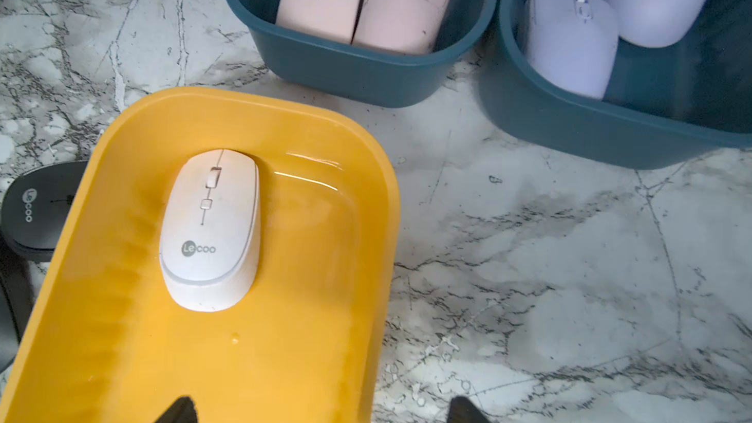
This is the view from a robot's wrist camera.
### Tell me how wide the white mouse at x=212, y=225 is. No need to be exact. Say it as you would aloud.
six centimetres

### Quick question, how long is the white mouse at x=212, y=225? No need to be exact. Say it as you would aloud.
nine centimetres

